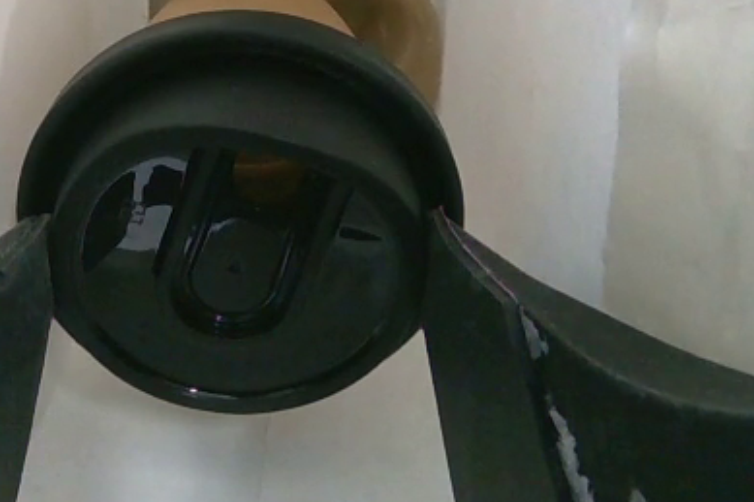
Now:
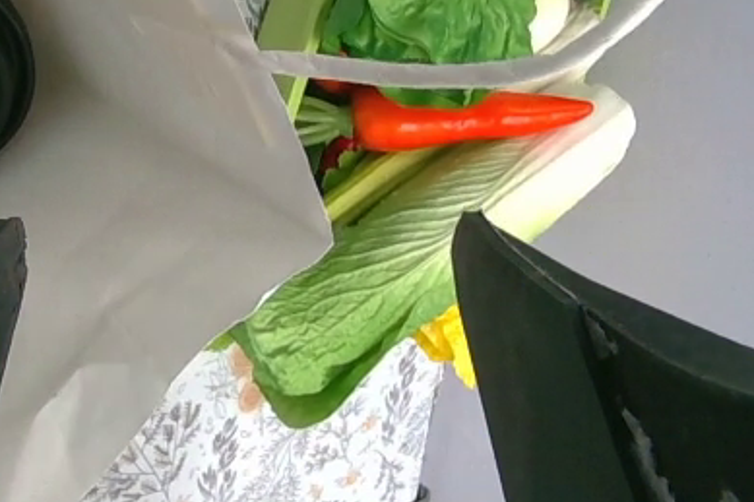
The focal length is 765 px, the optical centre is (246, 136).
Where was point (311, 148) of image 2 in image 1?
hidden
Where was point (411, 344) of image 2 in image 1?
out of view
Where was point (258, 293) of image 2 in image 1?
out of view
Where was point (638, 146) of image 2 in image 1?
out of view
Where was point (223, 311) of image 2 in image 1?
out of view
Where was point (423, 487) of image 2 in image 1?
out of view
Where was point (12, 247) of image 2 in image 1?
on the gripper
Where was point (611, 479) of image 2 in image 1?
on the gripper
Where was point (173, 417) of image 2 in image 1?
out of view
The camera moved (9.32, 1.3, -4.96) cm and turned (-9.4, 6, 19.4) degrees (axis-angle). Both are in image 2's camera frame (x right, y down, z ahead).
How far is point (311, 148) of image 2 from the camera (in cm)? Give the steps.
In image 1: hidden, so can't triangulate
Estimated depth ≈ 49.7 cm
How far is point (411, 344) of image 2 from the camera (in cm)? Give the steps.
In image 1: out of view, so can't triangulate
Estimated depth ≈ 70.2 cm
